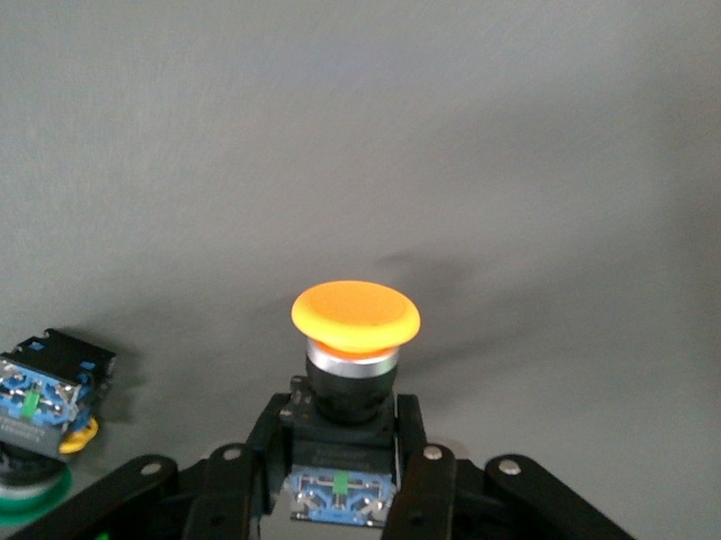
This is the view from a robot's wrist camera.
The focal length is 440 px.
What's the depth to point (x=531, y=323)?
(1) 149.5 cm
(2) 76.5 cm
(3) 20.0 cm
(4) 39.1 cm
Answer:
(3)
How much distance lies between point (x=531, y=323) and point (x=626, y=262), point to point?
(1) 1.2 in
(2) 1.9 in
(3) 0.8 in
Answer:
(2)
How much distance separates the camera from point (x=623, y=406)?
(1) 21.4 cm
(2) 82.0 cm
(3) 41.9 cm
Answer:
(1)
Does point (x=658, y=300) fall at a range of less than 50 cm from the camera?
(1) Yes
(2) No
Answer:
(1)
